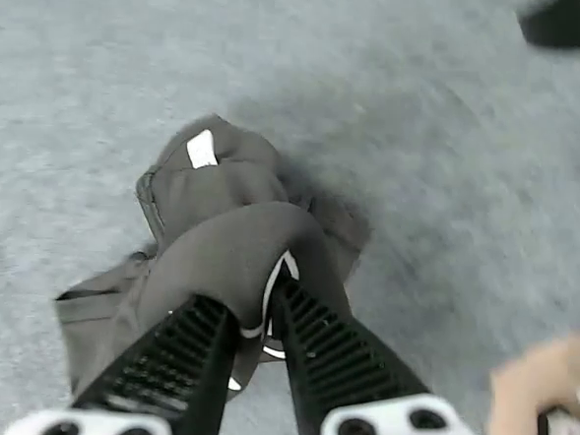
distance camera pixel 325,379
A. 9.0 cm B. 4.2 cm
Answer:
A
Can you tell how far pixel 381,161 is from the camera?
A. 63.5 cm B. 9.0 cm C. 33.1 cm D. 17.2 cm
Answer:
C
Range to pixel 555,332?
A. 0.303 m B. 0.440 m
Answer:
A
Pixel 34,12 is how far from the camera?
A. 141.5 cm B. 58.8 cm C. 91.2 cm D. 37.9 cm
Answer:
D
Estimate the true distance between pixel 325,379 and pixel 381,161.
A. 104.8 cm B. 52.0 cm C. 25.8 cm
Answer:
C
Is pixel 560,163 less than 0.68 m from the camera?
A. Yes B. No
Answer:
A
